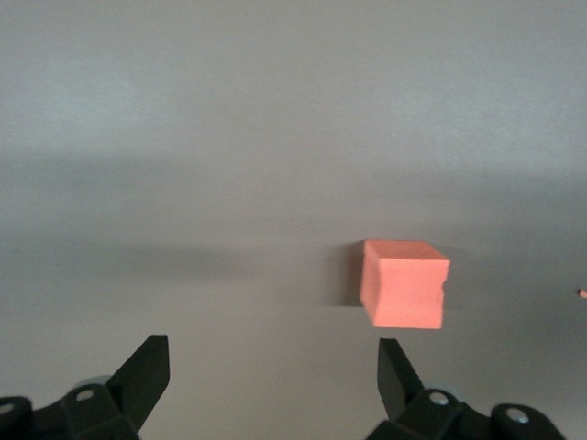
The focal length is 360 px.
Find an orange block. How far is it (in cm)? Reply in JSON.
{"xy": [404, 286], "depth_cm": 29.5}
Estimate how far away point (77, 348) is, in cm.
37.1
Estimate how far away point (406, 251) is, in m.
0.311
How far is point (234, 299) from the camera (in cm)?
36.0
